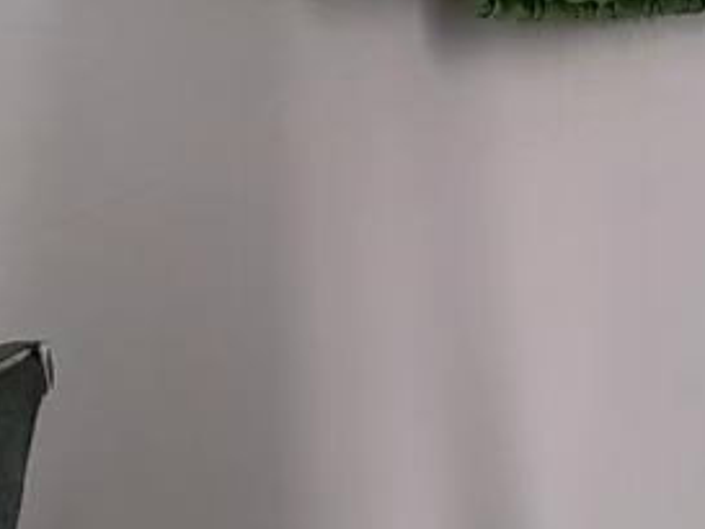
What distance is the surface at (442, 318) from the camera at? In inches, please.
8.1 inches.
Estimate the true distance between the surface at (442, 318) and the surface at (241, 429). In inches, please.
1.8 inches.
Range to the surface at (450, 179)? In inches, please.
8.5 inches.
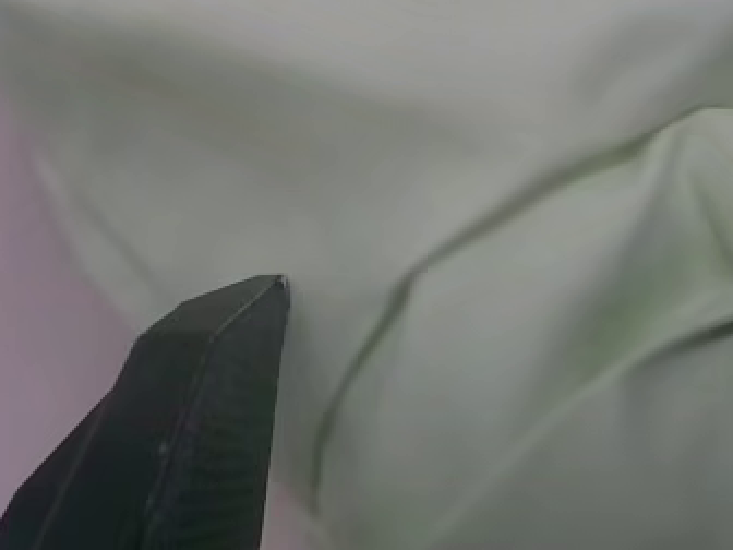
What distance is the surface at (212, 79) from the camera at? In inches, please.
4.1 inches.
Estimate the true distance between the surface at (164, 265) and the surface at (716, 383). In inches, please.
2.6 inches.
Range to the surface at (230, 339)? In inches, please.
3.2 inches.
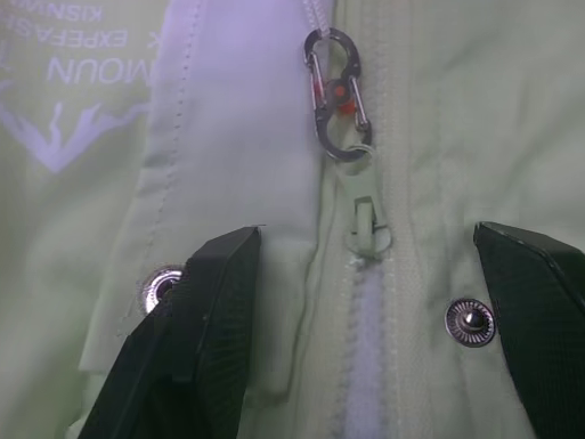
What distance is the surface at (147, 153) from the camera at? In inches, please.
4.4 inches.
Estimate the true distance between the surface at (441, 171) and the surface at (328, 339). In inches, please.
1.8 inches.
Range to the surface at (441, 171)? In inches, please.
4.1 inches.
